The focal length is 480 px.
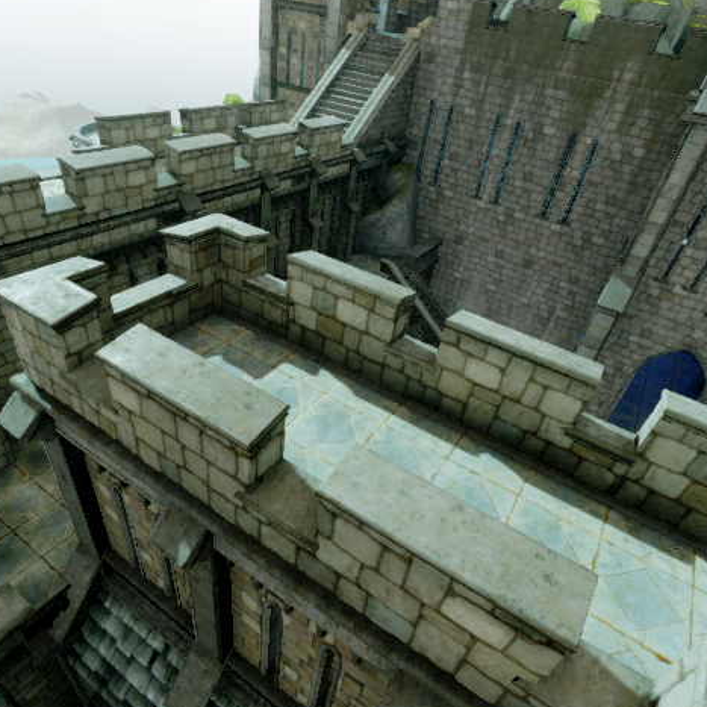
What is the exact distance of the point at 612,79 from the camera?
19.3 m

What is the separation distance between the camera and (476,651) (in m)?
4.00

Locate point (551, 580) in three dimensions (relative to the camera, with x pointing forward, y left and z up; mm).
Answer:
(3643, -1516, -1744)

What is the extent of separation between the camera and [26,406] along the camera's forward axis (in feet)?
22.2

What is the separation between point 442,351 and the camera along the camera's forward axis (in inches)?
275

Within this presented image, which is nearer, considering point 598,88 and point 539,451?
point 539,451

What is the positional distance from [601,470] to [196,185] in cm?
1267

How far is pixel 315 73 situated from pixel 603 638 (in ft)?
91.8

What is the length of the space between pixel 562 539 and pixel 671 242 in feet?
51.6

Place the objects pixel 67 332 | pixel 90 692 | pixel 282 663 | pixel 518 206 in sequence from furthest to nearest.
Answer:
pixel 518 206 → pixel 90 692 → pixel 282 663 → pixel 67 332

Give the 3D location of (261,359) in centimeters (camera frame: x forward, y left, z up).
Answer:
(808, 155, -12)

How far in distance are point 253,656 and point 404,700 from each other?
4218 millimetres

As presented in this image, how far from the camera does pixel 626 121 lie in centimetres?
1964

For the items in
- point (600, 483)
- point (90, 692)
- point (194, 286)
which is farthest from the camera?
point (90, 692)

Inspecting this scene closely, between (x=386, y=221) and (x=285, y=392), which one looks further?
(x=386, y=221)

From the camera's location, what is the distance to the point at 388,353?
7.54 m

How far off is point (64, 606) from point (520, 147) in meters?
23.0

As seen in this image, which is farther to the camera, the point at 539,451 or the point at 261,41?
the point at 261,41

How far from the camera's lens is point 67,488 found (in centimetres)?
808

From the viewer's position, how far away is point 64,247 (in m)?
11.4

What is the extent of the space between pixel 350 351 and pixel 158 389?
3.63 m

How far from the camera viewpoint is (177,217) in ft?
45.9

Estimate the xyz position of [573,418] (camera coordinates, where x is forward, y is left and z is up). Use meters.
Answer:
(6.37, -2.87, -0.87)
